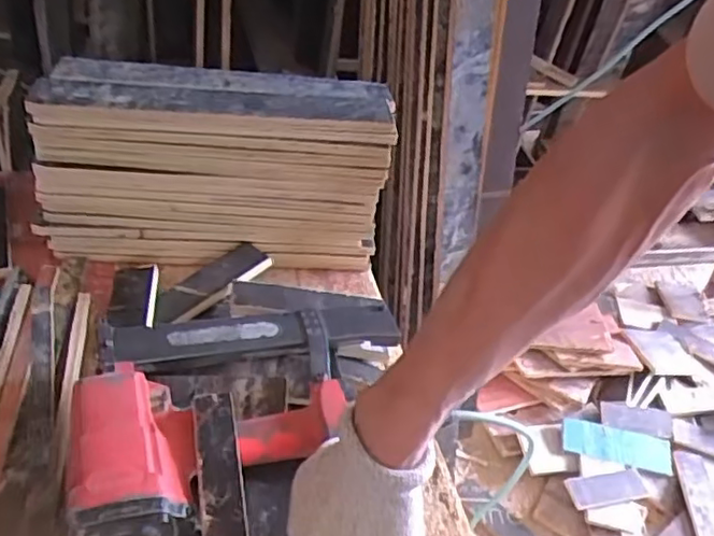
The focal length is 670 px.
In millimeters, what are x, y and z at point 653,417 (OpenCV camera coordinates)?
(704, 354, 1598)

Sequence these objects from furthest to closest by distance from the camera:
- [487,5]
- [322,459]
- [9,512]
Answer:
[487,5]
[9,512]
[322,459]

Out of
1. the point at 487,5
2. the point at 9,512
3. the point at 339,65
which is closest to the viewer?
the point at 9,512

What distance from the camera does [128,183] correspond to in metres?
0.762

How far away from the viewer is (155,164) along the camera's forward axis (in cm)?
74.8

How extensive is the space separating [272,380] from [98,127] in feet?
1.067

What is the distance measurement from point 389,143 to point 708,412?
1.302m

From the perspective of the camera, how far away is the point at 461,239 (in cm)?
104.8

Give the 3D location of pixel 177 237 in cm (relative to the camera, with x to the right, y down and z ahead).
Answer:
(-21.7, -3.7, 81.6)

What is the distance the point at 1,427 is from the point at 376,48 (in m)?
0.730

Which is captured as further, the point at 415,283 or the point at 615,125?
the point at 415,283

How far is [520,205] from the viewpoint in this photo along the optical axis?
37.1cm

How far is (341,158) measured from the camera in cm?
77.9

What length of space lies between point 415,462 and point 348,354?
14.45 inches

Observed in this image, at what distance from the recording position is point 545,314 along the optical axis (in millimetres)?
382

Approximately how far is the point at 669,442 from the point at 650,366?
0.198 metres

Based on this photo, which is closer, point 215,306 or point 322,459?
point 322,459

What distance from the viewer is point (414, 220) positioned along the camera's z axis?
105.6 centimetres

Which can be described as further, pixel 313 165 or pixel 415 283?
pixel 415 283

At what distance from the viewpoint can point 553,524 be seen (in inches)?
54.42

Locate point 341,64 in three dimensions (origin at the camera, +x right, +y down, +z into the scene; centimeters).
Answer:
(-5.0, -65.2, 215.3)

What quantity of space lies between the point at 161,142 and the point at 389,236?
1.622 feet

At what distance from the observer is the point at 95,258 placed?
81.4cm
